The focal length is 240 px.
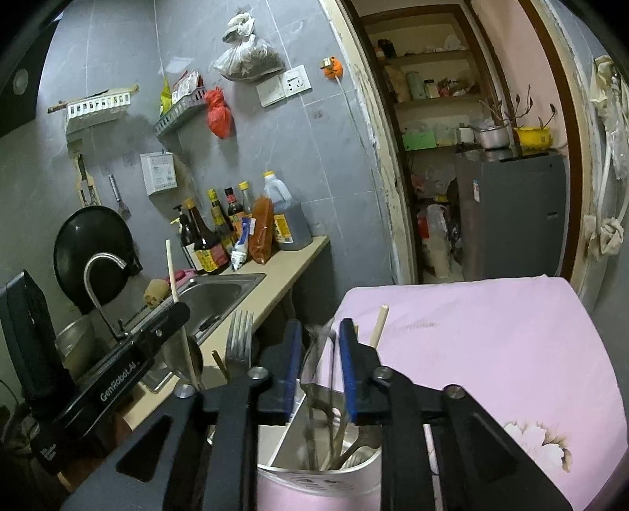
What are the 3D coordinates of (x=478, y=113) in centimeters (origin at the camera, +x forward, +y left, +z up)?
(126.2, -124.6, 116.9)

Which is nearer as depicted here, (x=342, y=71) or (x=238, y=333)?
(x=238, y=333)

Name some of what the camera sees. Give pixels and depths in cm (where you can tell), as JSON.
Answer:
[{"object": "blurred metal utensil", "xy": [322, 354]}, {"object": "white divided utensil holder", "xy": [299, 432], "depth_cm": 14.8}, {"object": "fork", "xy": [241, 338], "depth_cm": 19.7}, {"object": "pink-covered table", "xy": [491, 346], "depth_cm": 25.0}]

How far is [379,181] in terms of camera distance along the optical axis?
64.0 cm

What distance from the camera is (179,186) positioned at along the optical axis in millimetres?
837

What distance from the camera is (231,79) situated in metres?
0.540

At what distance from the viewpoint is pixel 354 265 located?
0.807 metres

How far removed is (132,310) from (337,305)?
0.767 m

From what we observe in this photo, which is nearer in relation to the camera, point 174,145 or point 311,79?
point 311,79

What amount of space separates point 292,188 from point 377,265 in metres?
0.370

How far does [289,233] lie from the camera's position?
71.4 cm

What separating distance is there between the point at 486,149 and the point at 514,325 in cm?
119.3

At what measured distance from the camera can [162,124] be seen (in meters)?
0.666

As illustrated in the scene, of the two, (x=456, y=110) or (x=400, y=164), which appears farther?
(x=456, y=110)

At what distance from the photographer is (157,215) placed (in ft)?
2.470

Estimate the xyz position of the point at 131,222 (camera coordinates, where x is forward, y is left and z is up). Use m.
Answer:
(0.657, 0.651, 0.151)

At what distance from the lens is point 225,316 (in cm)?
50.5

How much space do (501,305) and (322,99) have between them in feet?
2.158
